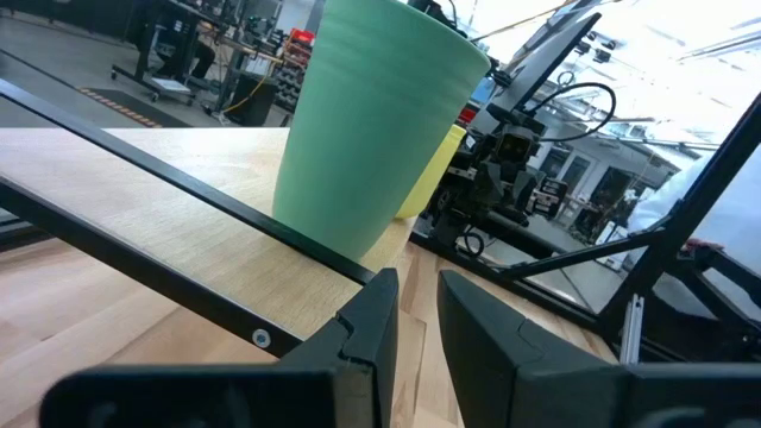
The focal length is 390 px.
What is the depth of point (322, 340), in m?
0.066
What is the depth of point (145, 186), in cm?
19.4
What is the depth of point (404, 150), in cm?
18.6
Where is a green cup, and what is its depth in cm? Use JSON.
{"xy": [397, 70], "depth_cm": 16.4}
